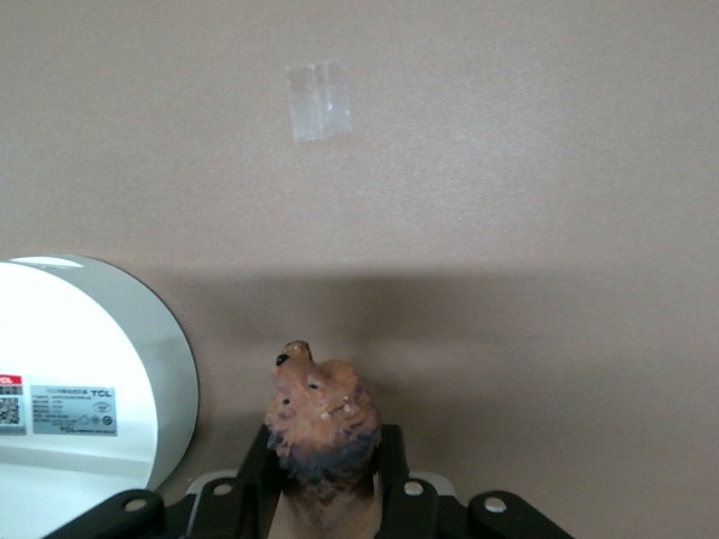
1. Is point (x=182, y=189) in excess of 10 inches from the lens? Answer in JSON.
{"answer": false}
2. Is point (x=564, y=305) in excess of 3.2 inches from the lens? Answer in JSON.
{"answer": true}
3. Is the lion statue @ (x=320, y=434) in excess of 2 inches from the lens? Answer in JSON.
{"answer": true}
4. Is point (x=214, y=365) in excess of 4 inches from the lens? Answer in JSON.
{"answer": true}
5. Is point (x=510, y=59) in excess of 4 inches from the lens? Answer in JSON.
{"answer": true}
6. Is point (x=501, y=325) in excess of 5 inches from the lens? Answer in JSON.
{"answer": true}
